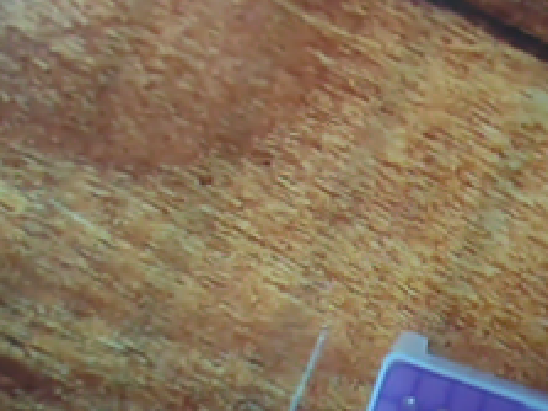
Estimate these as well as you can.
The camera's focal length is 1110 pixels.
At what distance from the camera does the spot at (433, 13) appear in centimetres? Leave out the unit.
32.5
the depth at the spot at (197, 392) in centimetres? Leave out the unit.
34.0
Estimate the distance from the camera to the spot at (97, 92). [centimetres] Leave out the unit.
34.3
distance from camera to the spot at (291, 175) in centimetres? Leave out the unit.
33.3
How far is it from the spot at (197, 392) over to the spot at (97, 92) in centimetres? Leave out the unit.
9.4
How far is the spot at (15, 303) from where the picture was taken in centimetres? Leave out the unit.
34.8
